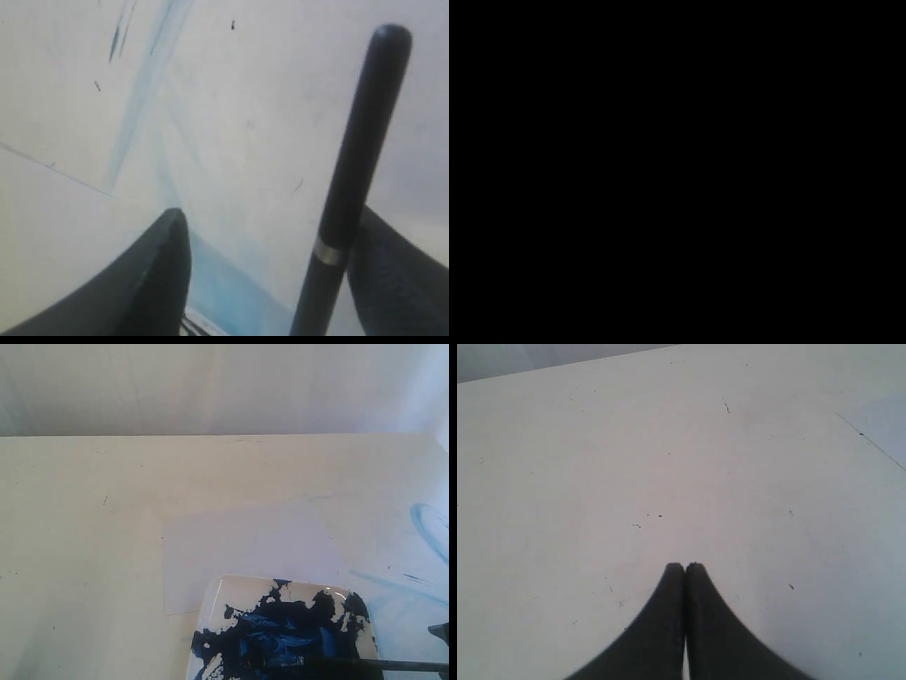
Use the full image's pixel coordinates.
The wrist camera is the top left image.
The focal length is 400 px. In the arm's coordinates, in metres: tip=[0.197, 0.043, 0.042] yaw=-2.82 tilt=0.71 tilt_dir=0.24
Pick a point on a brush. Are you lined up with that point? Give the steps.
Brush: pixel (355, 163)
Spot straight below the gripper: (321, 203)
Gap right in the picture ≈ 0.028 m
Gap up in the picture ≈ 0.035 m
Picture right, in the arm's axes = (cos(yaw), sin(yaw)) = (cos(-2.82), sin(-2.82)) = (-0.949, -0.316)
Picture up, in the arm's axes = (-sin(yaw), cos(yaw)) = (0.316, -0.949)
Move = gap right · picture right + gap up · picture up = 0.028 · (-0.949, -0.316) + 0.035 · (0.316, -0.949) = (-0.016, -0.042) m
Target = tip + move = (0.197, 0.043) + (-0.016, -0.042) = (0.181, 0.001) m
Length of the move = √((-0.016)² + (-0.042)²) = 0.045 m
Lined up (within 0.02 m)? 0.045 ≥ 0.02, so no
